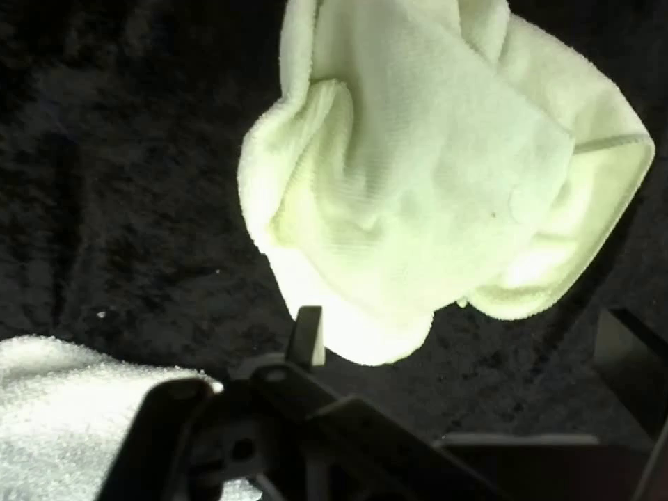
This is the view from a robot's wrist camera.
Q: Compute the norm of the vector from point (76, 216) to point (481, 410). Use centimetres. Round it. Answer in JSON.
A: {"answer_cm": 27}
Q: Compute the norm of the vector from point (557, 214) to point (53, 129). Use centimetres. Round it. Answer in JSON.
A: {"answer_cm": 26}
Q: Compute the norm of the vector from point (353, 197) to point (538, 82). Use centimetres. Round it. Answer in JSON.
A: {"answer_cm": 10}
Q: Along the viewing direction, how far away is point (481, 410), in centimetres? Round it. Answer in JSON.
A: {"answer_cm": 32}
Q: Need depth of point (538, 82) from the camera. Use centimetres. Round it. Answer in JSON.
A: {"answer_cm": 23}
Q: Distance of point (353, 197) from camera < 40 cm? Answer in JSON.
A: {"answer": true}
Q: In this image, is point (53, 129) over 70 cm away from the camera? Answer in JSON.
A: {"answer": false}
